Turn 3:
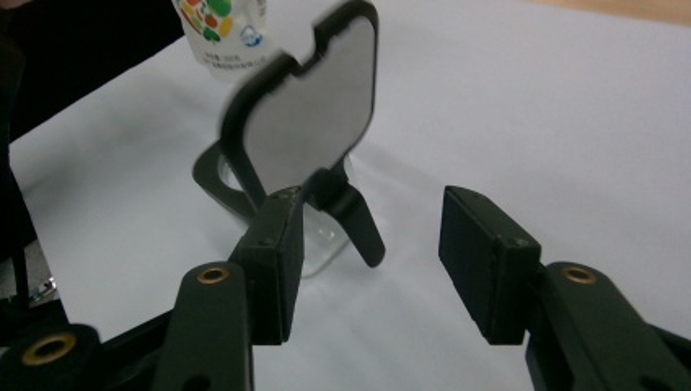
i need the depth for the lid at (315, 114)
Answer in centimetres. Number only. 12.6
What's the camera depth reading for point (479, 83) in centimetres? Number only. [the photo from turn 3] 31.1
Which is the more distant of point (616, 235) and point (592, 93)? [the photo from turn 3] point (592, 93)
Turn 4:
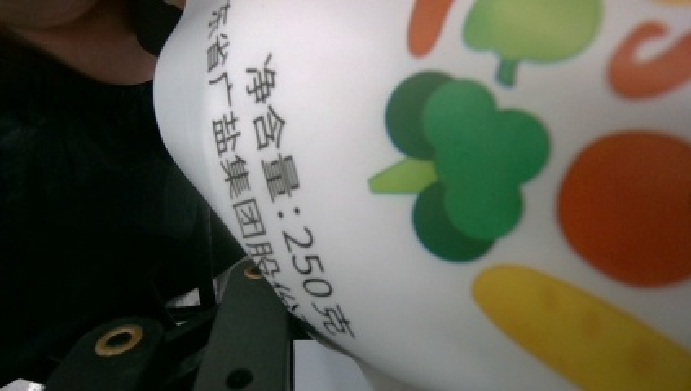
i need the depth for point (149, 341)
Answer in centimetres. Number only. 6.7
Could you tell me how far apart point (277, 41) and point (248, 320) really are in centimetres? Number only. 5.3
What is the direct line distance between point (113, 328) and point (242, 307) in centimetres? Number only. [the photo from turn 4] 2.5
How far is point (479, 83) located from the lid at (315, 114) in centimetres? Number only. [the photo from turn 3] 23.6
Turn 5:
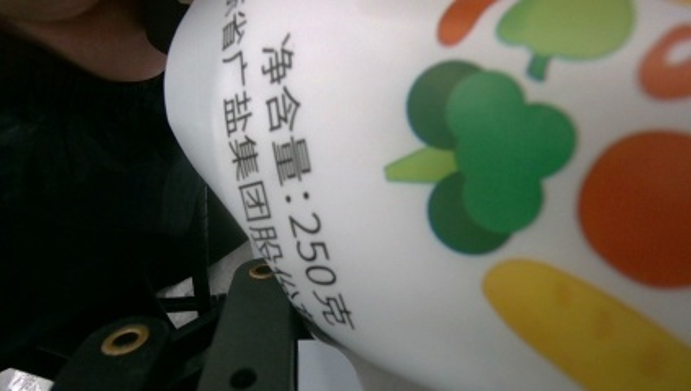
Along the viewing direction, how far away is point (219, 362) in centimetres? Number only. 6.3
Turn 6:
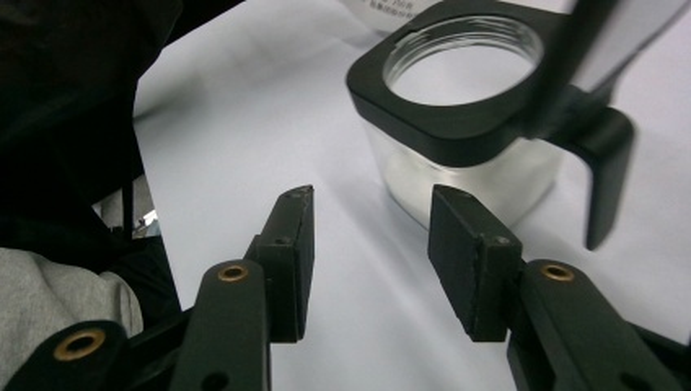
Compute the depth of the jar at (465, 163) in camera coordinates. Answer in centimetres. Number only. 11.8
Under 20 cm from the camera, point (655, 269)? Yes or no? yes
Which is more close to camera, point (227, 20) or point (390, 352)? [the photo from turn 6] point (390, 352)
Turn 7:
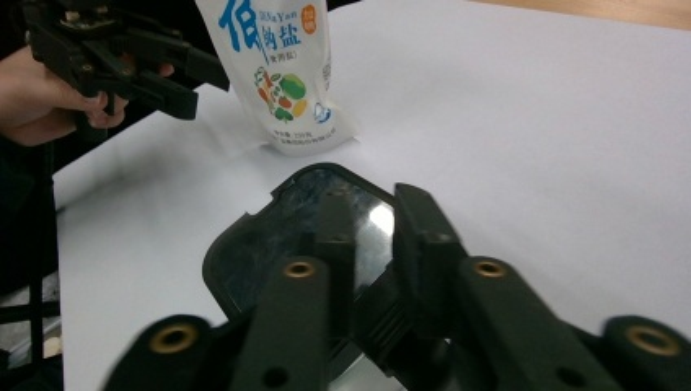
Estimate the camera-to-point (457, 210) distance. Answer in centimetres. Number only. 22.5
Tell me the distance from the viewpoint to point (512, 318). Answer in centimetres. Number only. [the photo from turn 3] 7.5
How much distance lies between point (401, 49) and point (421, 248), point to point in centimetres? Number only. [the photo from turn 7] 35.2
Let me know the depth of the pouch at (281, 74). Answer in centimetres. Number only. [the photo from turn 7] 24.5
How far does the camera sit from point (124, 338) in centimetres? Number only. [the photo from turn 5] 7.0
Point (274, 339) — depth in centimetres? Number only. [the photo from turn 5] 7.0
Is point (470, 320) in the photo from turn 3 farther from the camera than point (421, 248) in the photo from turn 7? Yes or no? yes
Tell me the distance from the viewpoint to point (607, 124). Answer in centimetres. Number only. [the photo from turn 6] 10.5
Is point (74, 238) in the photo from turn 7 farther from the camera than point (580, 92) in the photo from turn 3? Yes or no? yes
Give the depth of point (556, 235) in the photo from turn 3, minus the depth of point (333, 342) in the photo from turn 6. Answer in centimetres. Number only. 4.7
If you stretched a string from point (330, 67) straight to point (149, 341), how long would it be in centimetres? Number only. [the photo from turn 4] 6.0
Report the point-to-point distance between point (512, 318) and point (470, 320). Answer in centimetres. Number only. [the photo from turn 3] 13.2
